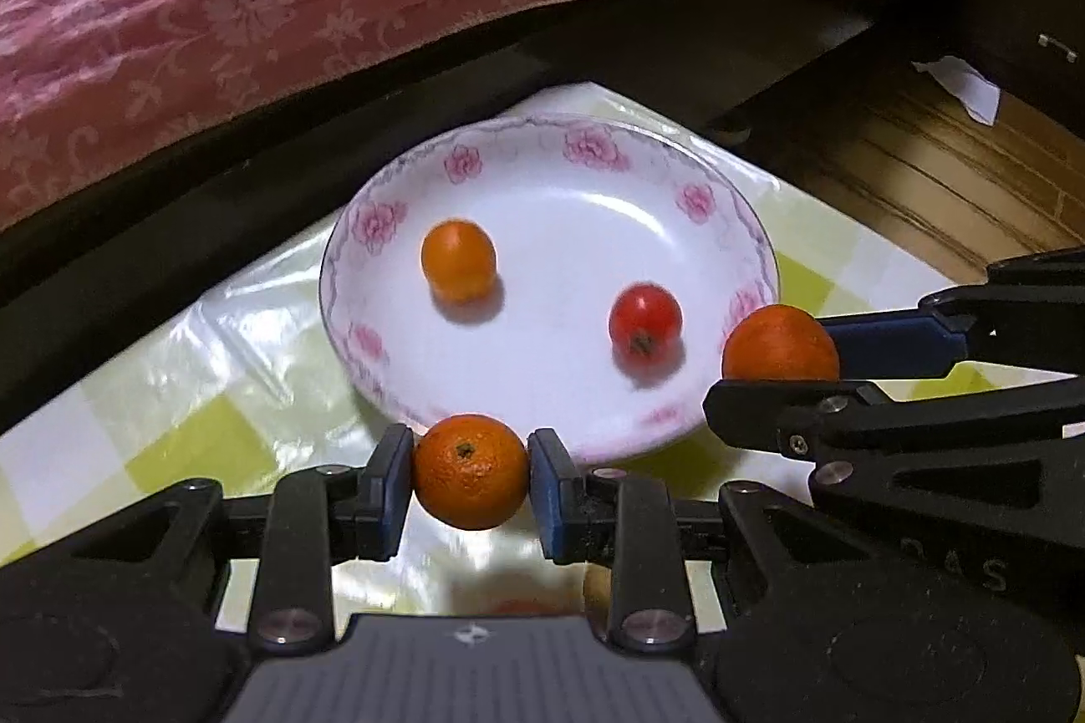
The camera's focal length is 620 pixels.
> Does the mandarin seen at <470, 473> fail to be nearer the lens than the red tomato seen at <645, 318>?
no
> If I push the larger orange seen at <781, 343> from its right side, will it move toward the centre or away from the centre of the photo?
toward the centre
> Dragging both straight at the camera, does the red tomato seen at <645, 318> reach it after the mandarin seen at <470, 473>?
yes
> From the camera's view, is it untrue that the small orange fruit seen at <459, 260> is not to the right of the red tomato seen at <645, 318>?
no
